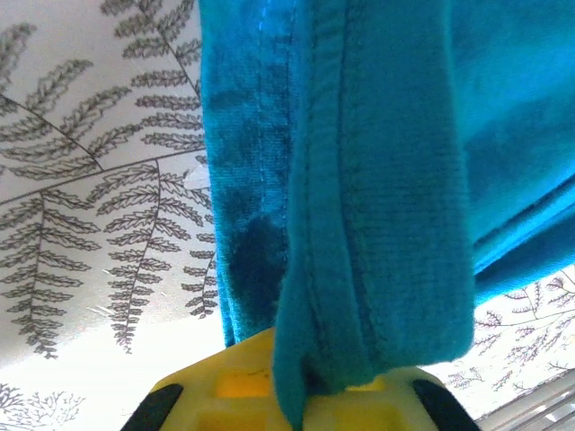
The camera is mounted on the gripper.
Tell me the distance from the viewpoint to pixel (349, 197).
Answer:
About 2.2 inches
Report the depth value at pixel (149, 159).
Answer:
About 3.1 inches
For pixel (294, 109) and pixel (449, 373), whose distance to the camera is larger?
Answer:
Pixel (449, 373)
Of the two, pixel (133, 148) and pixel (122, 387), which is closest to the camera?
Answer:
Pixel (133, 148)
distance camera pixel (227, 294)
Answer:
About 3.7 inches
Distance from pixel (294, 109) to pixel (349, 197)?
Answer:
About 1.3 inches
